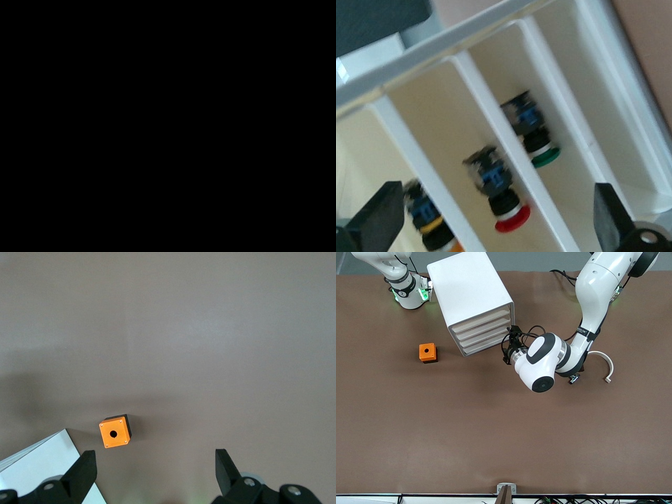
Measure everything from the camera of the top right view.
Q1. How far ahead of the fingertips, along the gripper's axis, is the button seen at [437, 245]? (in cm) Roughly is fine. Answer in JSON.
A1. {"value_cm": 11}

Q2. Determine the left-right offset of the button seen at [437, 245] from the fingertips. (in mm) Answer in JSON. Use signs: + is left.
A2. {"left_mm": 61}

